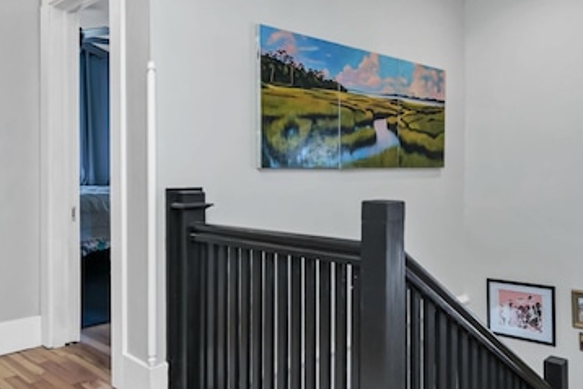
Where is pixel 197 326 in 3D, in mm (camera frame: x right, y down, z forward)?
(-447, 645, 2841)

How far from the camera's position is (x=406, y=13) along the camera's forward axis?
4.45 m

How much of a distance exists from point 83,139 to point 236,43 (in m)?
4.68

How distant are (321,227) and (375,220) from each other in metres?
1.82

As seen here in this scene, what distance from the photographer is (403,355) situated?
6.62 feet

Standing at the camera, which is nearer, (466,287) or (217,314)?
(217,314)

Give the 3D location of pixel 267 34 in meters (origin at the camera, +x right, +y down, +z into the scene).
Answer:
(-0.13, -0.94, 3.36)

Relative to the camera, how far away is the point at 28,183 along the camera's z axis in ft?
12.4

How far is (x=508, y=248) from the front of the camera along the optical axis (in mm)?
4869

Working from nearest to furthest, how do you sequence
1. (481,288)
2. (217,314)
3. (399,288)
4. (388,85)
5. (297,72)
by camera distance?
(399,288) → (217,314) → (297,72) → (388,85) → (481,288)

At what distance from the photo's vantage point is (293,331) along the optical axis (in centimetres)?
234

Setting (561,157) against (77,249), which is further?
(561,157)

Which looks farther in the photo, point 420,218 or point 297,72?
point 420,218

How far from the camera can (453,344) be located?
2.23 meters

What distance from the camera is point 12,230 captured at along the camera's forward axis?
3.74 m

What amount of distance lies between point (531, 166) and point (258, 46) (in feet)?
9.05

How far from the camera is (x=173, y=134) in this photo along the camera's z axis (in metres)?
2.96

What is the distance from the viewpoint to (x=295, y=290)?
233 centimetres

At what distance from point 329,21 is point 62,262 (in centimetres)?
234

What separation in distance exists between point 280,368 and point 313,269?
1.52 ft

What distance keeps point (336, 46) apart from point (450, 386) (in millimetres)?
2399

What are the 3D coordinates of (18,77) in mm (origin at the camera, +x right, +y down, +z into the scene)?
(-1660, -722, 3710)

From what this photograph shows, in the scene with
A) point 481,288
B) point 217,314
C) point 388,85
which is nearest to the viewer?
point 217,314
